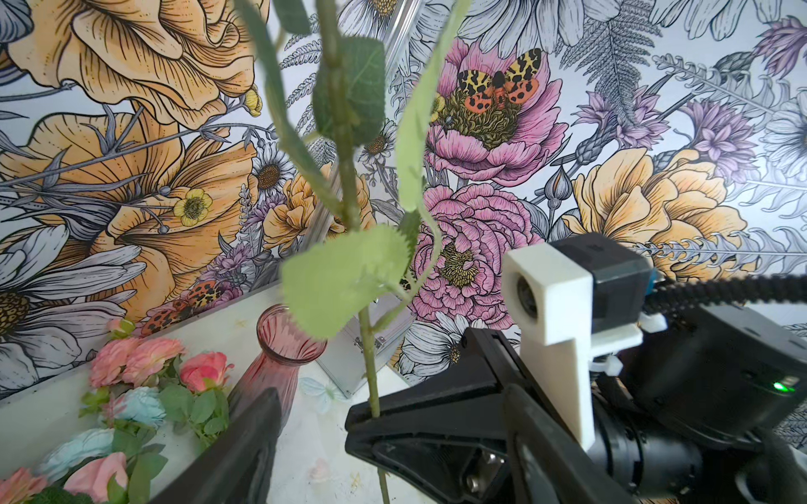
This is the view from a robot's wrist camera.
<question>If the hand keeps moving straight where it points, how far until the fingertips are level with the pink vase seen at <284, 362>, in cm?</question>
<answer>Roughly 20.2 centimeters</answer>
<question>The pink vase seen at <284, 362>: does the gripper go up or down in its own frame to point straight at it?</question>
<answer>Down</answer>
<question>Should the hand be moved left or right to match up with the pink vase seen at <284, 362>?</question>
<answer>Left</answer>
